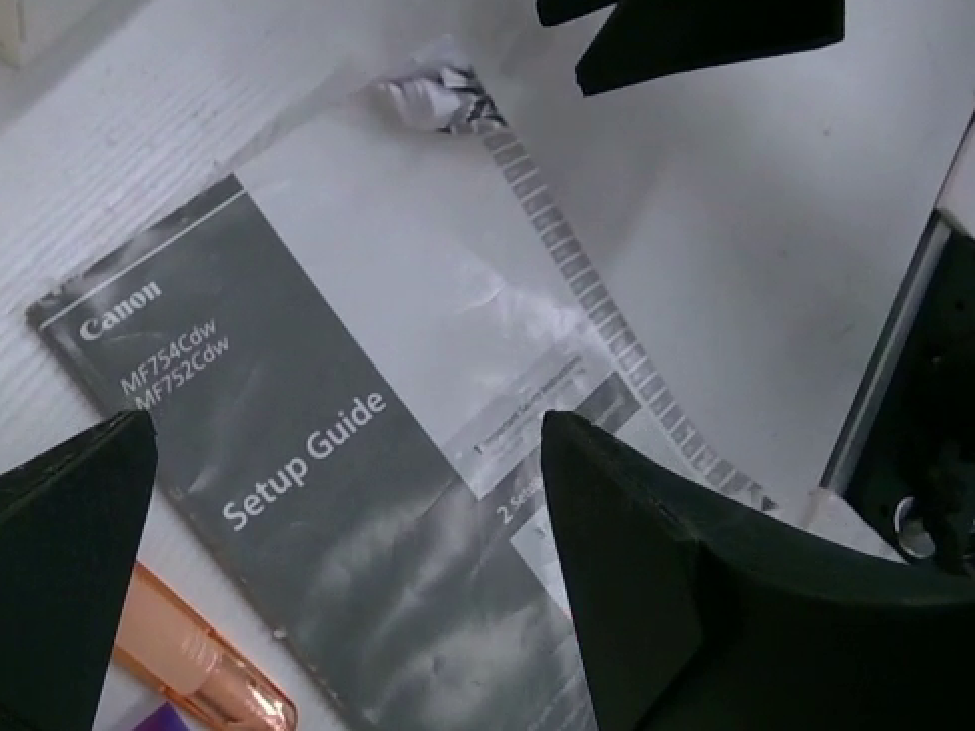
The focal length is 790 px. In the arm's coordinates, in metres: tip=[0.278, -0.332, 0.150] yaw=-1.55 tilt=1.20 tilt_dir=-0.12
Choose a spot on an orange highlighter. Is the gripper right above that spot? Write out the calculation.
Orange highlighter: at (169, 645)
Where the gripper would land: (220, 490)
Offset right in the picture ≈ -0.016 m
Offset up in the picture ≈ -0.050 m
Picture right, in the arm's axes = (cos(yaw), sin(yaw)) = (cos(-1.55), sin(-1.55)) = (0.021, -1.000)
Picture up, in the arm's axes = (-sin(yaw), cos(yaw)) = (1.000, 0.021)
Move = offset right × picture right + offset up × picture up = -0.016 × (0.021, -1.000) + (-0.050) × (1.000, 0.021) = (-0.050, 0.015) m
Target = tip + move = (0.278, -0.332) + (-0.050, 0.015) = (0.228, -0.317) m
Length of the move = √((-0.050)² + 0.015²) = 0.052 m
Lined up (within 0.02 m)? 0.052 ≥ 0.02, so no
